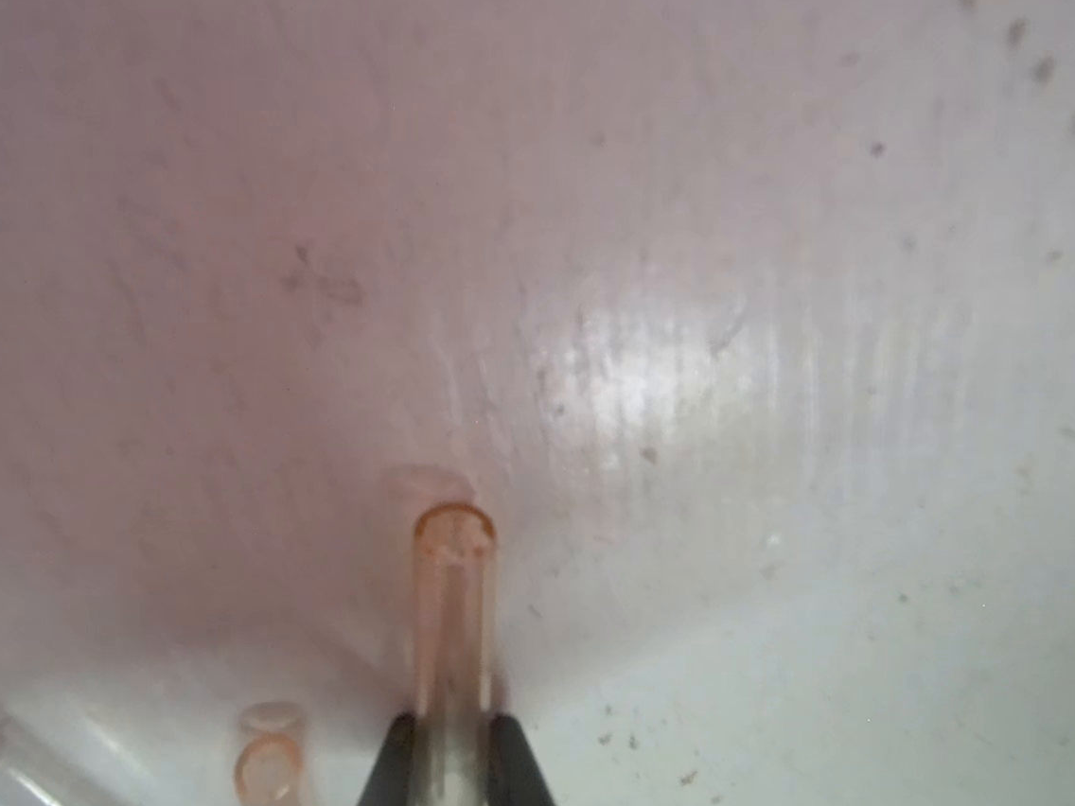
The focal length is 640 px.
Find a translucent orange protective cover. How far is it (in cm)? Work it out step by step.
Position in the image: (454, 616)
Edge pixels: (413, 667), (492, 667)
Span in the image = 492 - 413 = 79 px
Actual span ~ 1.1 cm
Distance = focal length * actual span / span in the image = 640 * 1.1 / 79 = 8.9 cm
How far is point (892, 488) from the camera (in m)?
0.081
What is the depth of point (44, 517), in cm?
7.3
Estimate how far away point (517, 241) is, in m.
0.062
